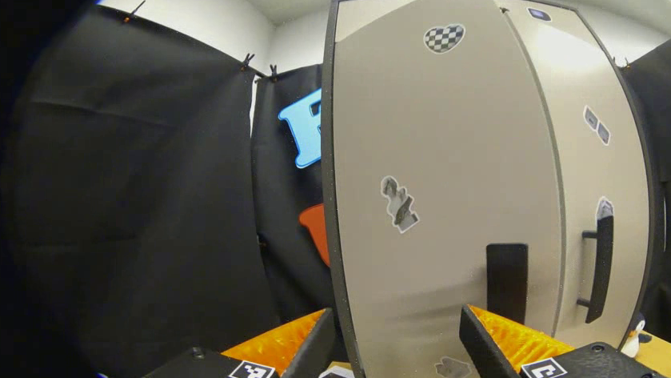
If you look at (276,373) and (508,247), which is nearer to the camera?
(276,373)

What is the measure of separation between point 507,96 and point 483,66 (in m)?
0.04

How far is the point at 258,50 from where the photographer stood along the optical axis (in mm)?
1457

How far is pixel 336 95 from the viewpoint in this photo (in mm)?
329

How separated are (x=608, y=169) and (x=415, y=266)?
24.5 cm

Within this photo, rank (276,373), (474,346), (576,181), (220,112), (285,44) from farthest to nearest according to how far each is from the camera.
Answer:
(285,44) → (220,112) → (576,181) → (474,346) → (276,373)

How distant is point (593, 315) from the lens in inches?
4.37

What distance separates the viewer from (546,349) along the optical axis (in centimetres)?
5.7

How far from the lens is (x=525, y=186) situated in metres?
0.16

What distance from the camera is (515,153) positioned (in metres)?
0.17

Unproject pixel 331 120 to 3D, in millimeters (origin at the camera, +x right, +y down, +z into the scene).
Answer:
(-9, -100, 328)

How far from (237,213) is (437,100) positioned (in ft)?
2.66

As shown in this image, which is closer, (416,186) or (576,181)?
(576,181)

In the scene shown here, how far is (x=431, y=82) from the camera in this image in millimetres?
229

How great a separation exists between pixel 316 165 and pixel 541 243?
33.14 inches

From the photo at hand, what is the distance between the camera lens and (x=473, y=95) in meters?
0.20

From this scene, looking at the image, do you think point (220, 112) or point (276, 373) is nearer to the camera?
point (276, 373)

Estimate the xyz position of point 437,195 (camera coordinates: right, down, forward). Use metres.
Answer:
(0.092, 0.006, 0.222)

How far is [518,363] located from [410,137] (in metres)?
0.23

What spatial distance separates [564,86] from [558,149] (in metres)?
0.09

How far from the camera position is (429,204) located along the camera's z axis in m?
0.23

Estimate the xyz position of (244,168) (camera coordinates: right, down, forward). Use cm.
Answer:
(-34.6, -8.7, 92.6)

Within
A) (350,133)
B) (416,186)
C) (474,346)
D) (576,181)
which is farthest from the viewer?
(350,133)
